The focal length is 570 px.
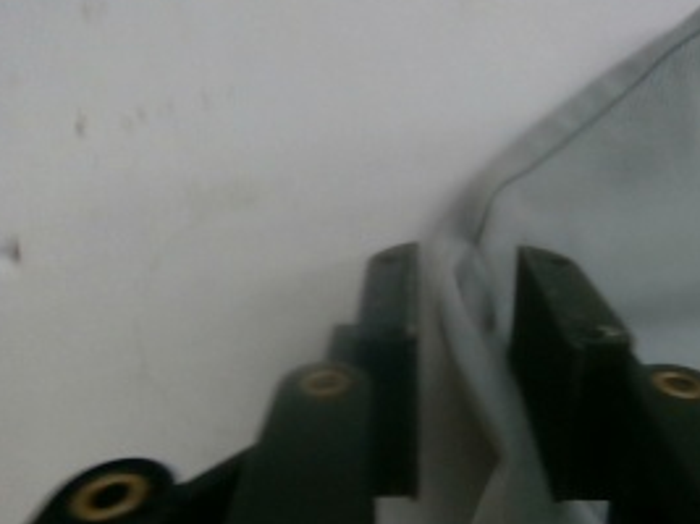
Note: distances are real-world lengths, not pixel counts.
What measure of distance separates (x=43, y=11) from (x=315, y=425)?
138 mm

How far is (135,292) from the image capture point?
0.12 metres

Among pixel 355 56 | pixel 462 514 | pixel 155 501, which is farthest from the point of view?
pixel 355 56

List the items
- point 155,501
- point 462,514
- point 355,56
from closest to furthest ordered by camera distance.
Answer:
point 155,501, point 462,514, point 355,56

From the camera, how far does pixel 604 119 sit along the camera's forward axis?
12.0cm

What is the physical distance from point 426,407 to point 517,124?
0.243 feet

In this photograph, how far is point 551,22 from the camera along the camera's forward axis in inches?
5.66

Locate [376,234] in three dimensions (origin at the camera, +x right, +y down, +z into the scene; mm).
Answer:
(6, -6, 126)

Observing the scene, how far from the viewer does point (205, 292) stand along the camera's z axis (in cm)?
12.3

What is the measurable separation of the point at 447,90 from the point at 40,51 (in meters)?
0.10

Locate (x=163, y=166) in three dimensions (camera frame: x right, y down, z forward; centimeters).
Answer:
(-4.1, -2.1, 13.4)

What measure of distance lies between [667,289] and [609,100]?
1.84 inches

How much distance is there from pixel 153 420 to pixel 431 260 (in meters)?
0.06

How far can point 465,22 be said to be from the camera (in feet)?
0.47

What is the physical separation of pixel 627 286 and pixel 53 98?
0.13 metres

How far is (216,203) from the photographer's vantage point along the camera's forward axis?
13.0 cm

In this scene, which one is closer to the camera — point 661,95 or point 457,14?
point 661,95

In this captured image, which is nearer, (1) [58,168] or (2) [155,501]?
(2) [155,501]

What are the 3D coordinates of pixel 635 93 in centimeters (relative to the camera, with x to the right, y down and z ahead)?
(6.5, -3.8, 12.3)

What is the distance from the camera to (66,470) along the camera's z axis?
11.2 cm

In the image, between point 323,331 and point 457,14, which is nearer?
point 323,331

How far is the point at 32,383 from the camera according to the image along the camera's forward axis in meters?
0.12

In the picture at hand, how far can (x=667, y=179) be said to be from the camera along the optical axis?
0.11 m
